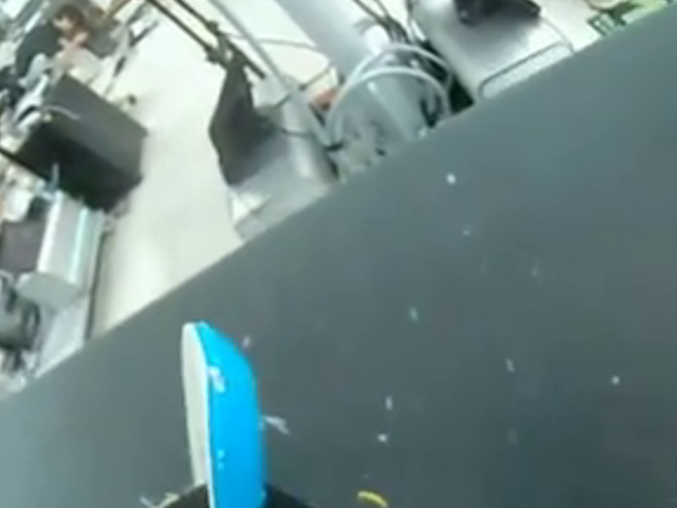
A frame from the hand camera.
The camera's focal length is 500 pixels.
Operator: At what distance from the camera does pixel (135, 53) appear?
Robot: 308.4 cm.
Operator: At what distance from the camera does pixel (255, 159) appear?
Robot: 107.0 cm.
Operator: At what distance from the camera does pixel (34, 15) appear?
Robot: 321.9 cm.
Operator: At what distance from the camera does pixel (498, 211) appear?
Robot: 20.1 cm.
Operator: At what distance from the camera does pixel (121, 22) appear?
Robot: 348.5 cm.
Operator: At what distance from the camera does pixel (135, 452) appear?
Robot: 25.1 cm.
